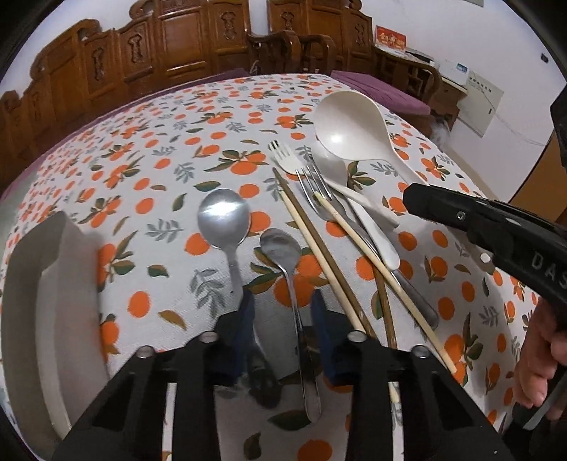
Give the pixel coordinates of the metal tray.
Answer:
[39,294]

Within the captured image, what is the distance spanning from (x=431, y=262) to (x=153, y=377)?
0.687 feet

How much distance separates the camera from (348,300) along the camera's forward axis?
140 millimetres

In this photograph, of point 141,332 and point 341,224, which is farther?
point 341,224

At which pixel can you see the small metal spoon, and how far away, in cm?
(285,253), 15.8 cm

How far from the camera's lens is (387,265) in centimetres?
14.7

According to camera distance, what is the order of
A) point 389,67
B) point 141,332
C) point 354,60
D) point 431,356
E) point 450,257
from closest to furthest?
point 431,356
point 141,332
point 450,257
point 389,67
point 354,60

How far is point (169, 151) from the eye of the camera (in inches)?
9.27

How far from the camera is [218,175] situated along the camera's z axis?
20.8cm

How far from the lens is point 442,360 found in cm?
11.4

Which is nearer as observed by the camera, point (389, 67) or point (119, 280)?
point (119, 280)

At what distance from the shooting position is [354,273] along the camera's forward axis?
15.5 cm

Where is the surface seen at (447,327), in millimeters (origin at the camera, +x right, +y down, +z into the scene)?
(133, 69, 129)

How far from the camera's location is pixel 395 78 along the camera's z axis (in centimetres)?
87.9

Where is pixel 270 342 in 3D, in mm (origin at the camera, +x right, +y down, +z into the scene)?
(-8, 63, 126)

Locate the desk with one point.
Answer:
(142, 149)

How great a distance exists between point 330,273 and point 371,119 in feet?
0.38

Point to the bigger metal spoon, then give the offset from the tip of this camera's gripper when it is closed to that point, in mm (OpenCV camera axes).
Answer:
(224, 217), offset (-43, -52, 24)

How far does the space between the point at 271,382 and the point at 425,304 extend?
0.13 metres

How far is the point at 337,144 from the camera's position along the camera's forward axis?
0.15 meters

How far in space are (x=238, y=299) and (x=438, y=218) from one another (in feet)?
0.43
